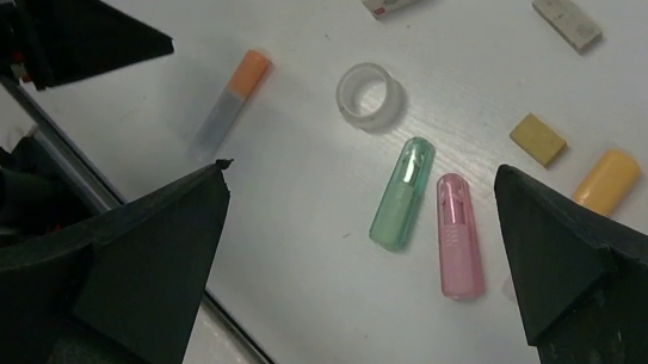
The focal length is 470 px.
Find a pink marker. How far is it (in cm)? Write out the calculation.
Location: (461, 270)
Edge pixels: (448, 175), (464, 299)
Apparent size = √((464 - 448)² + (299 - 175)²) = 125 px
Real size ≈ 8.4 cm
Depth = focal length × real size / apparent size = 470 × 8.4 / 125 = 31.6 cm
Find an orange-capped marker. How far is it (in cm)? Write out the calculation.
Location: (250, 73)
Edge pixels: (196, 159), (261, 54)
Apparent size = √((261 - 196)² + (159 - 54)²) = 123 px
Real size ≈ 11.8 cm
Depth = focal length × real size / apparent size = 470 × 11.8 / 123 = 45.1 cm
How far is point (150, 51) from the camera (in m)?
0.315
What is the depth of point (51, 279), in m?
0.071
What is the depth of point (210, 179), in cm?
13.6
